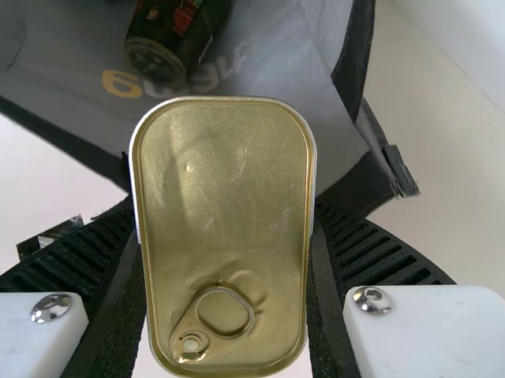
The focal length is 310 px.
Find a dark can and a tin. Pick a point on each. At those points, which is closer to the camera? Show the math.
Dark can: pixel (170, 44), depth ~ 26.4 cm
Tin: pixel (225, 220), depth ~ 9.6 cm
Depths: 9.6 < 26.4
Closer: tin
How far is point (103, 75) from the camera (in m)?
0.299
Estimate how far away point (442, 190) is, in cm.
25.5
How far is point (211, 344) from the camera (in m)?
0.101
